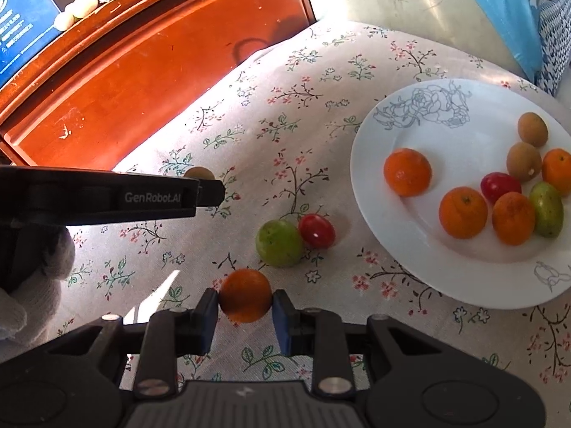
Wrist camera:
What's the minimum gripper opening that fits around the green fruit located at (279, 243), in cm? 2.9 cm wide.
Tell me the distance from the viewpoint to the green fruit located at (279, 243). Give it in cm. The depth is 18.3 cm.
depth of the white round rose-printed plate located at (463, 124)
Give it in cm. Roughly 19.2 cm from the viewpoint.
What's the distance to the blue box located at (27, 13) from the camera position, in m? Around 0.251 m.
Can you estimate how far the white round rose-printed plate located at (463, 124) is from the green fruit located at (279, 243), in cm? Straight line: 18.1 cm.
